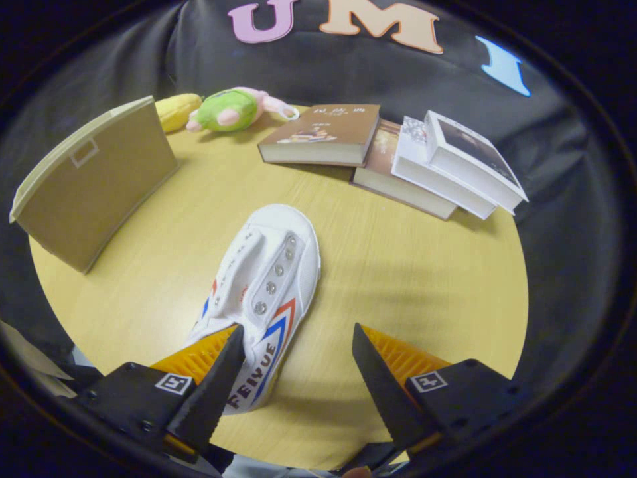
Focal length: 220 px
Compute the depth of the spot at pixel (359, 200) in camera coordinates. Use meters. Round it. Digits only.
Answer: 0.29
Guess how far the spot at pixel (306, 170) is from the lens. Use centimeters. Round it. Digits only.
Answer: 32
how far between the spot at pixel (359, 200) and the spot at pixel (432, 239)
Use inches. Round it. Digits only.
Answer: 5
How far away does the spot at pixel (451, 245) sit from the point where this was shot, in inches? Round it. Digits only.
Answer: 11
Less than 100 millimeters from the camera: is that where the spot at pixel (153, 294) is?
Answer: No.
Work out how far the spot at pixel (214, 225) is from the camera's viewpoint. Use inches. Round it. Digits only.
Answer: 10
